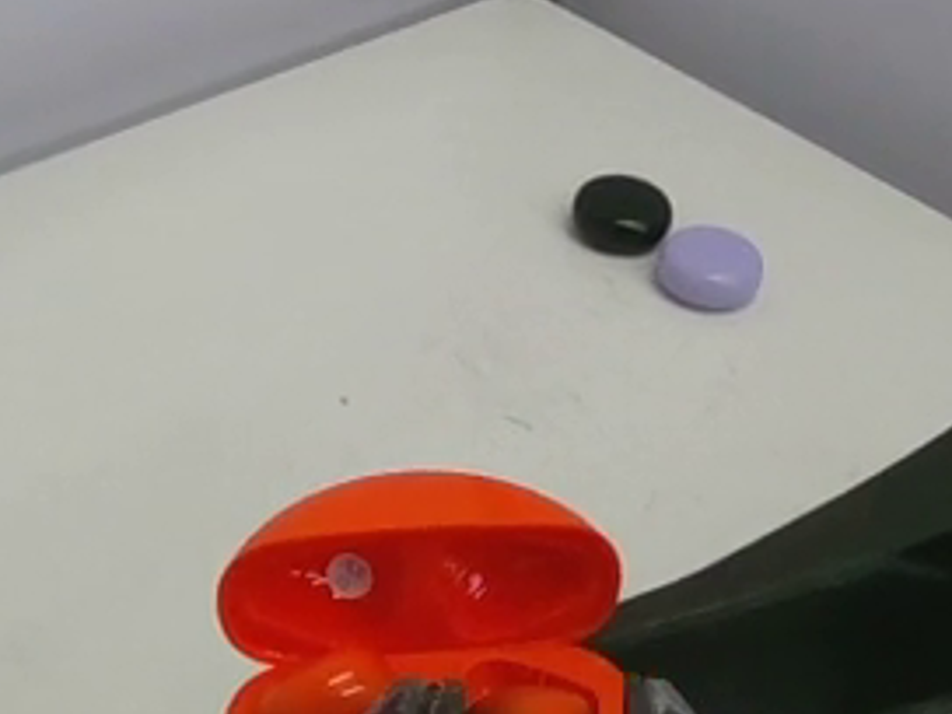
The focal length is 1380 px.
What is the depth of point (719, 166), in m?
0.727
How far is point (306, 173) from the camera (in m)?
0.686
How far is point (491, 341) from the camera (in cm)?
60.8
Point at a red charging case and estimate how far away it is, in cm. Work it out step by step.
Position in the image: (463, 582)
Opposite edges: (246, 653), (591, 632)
Span in pixels = sqrt((591 - 246)^2 + (653 - 632)^2) = 346 px
Actual span ≈ 4.2 cm
Depth = focal length * actual span / span in pixels = 1380 * 4.2 / 346 = 16.8 cm
